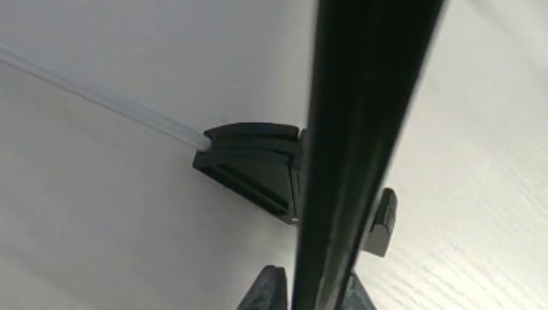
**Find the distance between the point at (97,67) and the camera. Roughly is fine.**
20 centimeters from the camera.

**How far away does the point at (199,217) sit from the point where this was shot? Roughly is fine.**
21 centimeters, roughly.

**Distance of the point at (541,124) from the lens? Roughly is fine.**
It's 35 centimeters away.

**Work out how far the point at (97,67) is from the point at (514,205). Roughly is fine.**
Around 20 centimeters, point to point.

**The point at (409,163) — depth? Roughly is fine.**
27 centimeters or so.

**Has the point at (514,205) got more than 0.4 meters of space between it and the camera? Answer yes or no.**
no

